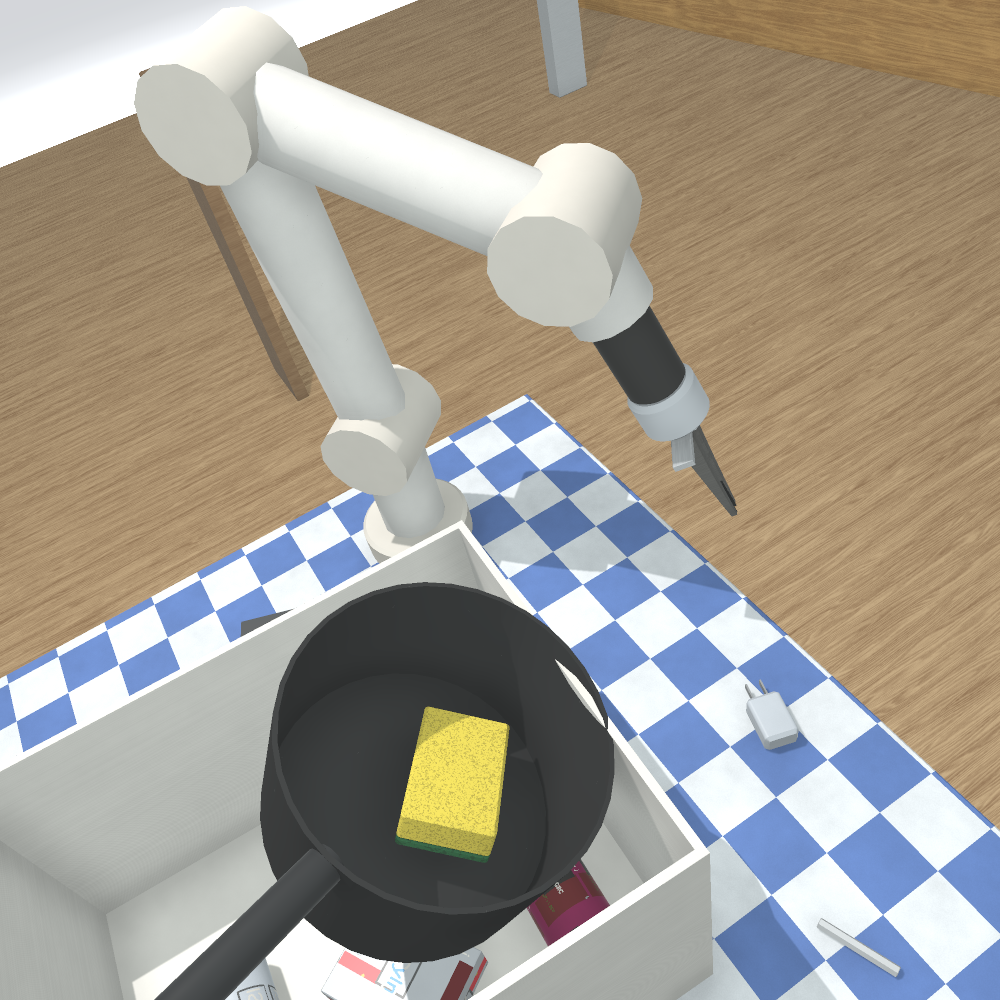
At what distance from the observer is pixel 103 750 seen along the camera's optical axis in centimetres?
63.8

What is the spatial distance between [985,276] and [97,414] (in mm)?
2486

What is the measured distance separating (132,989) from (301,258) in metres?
0.586

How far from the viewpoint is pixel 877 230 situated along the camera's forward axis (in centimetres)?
257.4

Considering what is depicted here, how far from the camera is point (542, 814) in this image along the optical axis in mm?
618

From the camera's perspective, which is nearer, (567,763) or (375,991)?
(567,763)

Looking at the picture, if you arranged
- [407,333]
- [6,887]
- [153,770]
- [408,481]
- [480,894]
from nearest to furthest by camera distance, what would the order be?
[480,894], [6,887], [153,770], [408,481], [407,333]

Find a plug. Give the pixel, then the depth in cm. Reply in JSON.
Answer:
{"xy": [771, 719], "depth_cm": 74.4}

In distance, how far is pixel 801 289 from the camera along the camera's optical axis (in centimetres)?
245.3

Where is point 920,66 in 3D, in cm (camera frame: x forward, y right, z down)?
(309.2, 144.0, -148.5)

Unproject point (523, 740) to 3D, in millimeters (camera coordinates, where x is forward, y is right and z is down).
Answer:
(647, 17, 172)

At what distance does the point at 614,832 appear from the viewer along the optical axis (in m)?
0.701

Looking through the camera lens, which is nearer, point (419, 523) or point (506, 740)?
point (506, 740)

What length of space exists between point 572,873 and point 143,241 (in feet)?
10.695

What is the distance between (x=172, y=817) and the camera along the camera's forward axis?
718 mm

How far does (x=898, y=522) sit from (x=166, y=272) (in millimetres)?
2513

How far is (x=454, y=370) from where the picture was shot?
2485mm

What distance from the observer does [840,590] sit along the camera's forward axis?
1.785m
